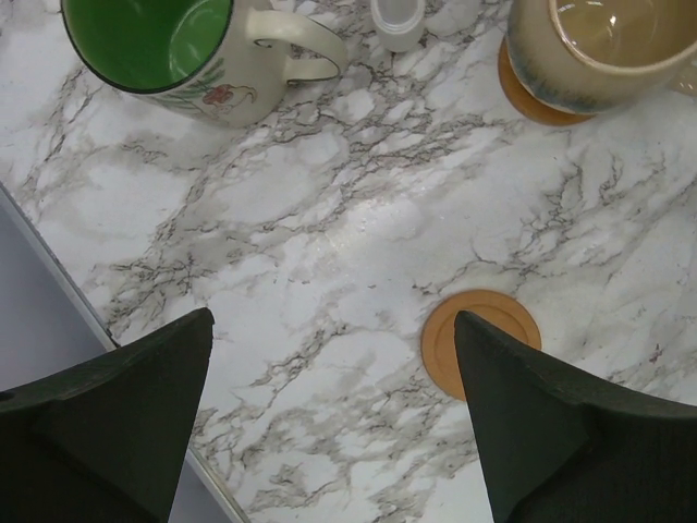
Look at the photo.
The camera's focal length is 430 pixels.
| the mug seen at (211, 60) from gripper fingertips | 16.4 centimetres. |
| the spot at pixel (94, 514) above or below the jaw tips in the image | Below. |
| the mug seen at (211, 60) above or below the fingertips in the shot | Above. |
